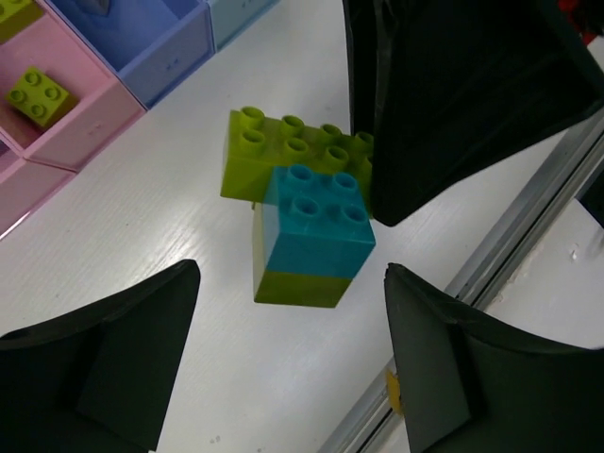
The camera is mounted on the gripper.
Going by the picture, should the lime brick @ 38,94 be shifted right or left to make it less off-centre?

right

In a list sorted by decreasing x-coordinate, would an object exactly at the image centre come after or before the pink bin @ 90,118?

before

